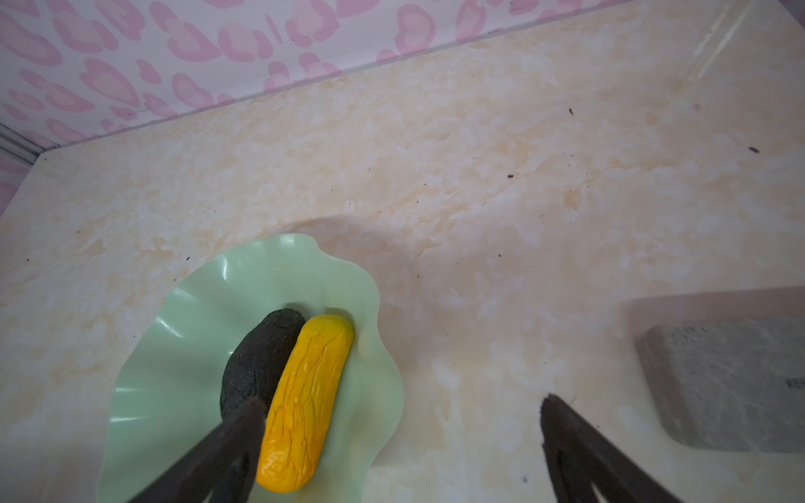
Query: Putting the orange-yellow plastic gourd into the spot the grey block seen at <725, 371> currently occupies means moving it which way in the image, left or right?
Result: right
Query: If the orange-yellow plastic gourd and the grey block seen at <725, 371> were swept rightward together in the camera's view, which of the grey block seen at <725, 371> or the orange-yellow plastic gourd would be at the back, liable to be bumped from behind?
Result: the orange-yellow plastic gourd
